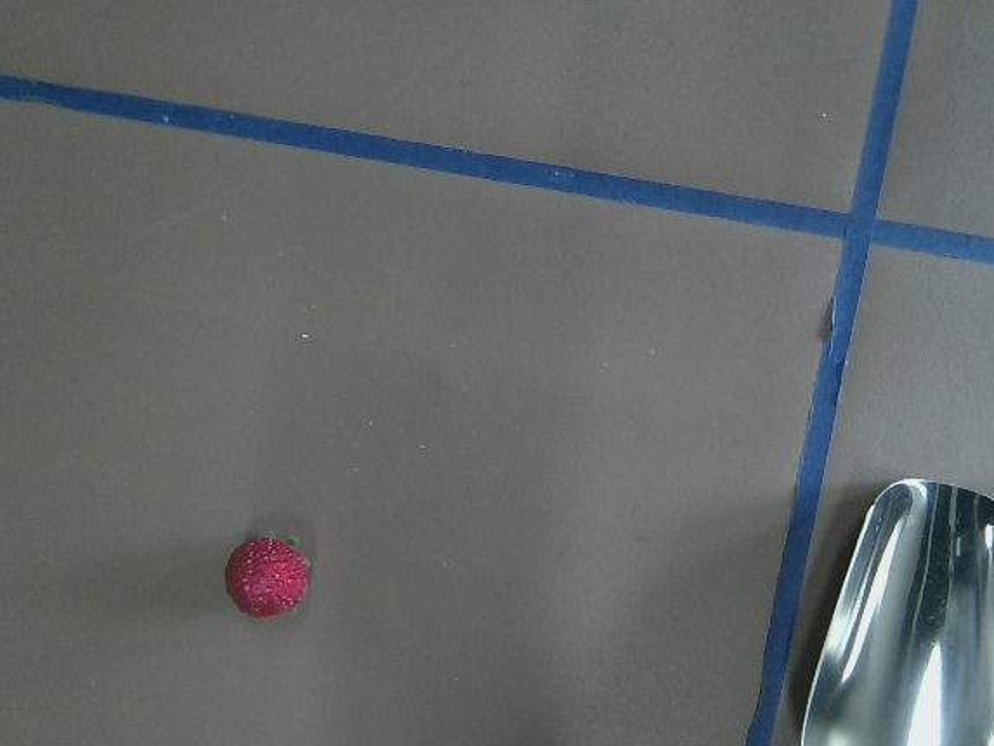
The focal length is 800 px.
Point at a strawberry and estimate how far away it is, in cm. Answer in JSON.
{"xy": [268, 571], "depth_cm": 31.2}
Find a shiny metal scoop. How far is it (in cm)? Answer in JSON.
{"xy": [939, 712], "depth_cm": 30.9}
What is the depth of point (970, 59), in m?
0.32
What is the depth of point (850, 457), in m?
0.32
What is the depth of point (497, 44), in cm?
32.4
